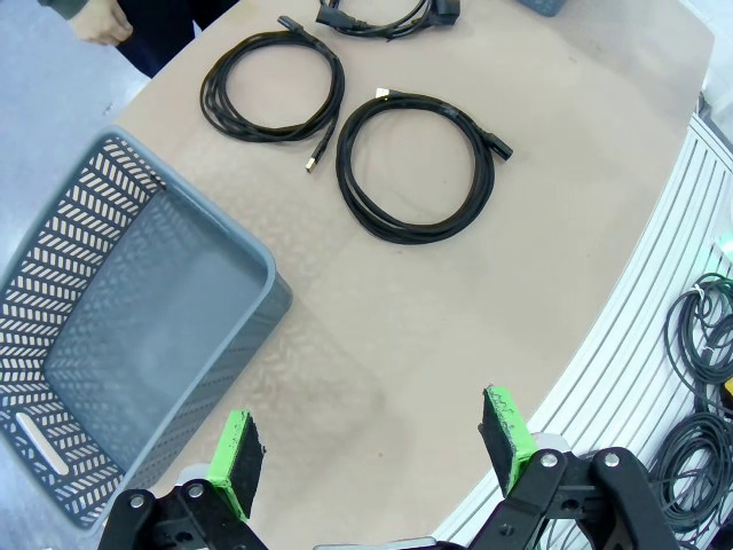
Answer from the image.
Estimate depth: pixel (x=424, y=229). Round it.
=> around 40 centimeters
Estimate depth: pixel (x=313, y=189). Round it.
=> around 42 centimeters
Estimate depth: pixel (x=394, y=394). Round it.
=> around 39 centimeters
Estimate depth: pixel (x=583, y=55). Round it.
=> around 45 centimeters
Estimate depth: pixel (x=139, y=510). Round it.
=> around 8 centimeters
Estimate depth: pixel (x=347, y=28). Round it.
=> around 43 centimeters
